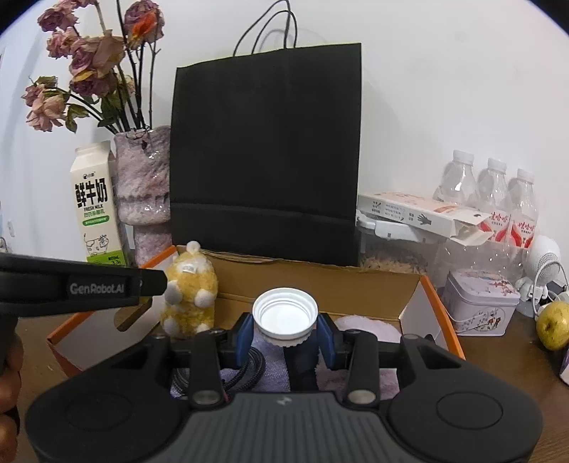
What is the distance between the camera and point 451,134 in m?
0.307

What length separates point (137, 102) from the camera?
27.7 centimetres

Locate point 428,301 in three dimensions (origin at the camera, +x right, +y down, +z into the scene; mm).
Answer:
(150, 46, 245)

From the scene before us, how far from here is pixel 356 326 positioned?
16.1 centimetres

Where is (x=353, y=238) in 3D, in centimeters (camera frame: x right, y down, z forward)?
(7.7, -2.2, 29.1)

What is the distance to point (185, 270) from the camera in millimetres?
228

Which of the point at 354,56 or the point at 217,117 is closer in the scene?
the point at 354,56

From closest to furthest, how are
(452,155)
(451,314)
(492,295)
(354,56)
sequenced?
(354,56)
(492,295)
(451,314)
(452,155)

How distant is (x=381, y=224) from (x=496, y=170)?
223mm

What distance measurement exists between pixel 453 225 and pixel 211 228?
0.293 metres

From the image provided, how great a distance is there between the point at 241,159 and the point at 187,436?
0.300m

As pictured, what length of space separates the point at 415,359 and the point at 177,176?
13.84 inches

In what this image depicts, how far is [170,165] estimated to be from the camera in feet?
1.072

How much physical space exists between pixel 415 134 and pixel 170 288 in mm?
377

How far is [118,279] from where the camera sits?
0.310 ft

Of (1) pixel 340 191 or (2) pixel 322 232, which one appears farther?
(2) pixel 322 232

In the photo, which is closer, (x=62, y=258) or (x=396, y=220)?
(x=396, y=220)

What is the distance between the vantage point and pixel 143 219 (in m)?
0.351

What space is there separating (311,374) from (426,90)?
1.313ft

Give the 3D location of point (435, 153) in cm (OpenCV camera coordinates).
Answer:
(22.5, -15.6, 32.8)

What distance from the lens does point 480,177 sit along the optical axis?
31.0cm

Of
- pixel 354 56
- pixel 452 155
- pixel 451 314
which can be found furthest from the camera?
pixel 452 155

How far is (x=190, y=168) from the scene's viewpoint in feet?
1.054
